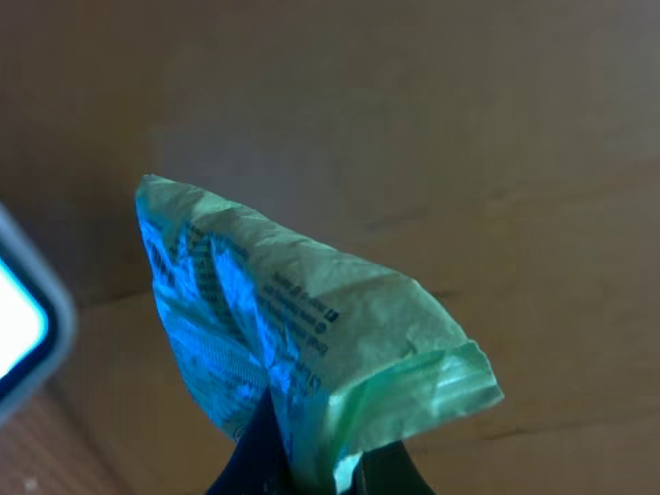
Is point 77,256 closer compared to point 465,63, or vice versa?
point 465,63

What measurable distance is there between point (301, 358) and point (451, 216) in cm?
14.7

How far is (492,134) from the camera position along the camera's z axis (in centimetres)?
18.7

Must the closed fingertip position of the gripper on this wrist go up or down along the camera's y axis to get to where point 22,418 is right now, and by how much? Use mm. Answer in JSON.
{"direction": "down", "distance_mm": 56}

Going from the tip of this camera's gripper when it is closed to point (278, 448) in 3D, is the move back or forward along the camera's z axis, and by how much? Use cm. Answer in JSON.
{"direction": "back", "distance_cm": 2.6}

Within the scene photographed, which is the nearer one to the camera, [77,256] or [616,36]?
[616,36]

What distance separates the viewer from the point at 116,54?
0.197m

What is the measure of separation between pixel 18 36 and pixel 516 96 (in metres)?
0.220

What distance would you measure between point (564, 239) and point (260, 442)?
0.593 ft

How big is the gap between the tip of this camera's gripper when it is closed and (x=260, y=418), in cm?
2.4

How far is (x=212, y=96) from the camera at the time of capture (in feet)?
0.650

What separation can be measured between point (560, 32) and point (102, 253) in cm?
23.6

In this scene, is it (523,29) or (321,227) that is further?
(321,227)

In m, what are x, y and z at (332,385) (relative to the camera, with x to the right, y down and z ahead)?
(0.000, 0.021, 0.067)

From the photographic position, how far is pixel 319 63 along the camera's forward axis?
186mm

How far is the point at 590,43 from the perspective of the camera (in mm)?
171

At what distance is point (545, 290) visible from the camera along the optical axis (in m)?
0.212

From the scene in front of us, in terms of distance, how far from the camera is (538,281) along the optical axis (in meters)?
0.211

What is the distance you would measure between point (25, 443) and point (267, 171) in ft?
0.628

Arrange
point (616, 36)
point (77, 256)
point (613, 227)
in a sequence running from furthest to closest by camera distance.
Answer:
point (77, 256) > point (613, 227) > point (616, 36)

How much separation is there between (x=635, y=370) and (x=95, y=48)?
0.997ft

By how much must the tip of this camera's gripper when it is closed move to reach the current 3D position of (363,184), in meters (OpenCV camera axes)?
(0.014, -0.063, 0.107)

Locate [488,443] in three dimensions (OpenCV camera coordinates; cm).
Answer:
(9.1, 11.3, 25.4)

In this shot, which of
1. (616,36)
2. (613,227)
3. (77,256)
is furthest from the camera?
(77,256)

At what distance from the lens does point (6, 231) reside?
0.511 feet

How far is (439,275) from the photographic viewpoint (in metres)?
0.215

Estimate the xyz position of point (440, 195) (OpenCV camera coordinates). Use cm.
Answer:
(5.0, -2.3, 19.9)
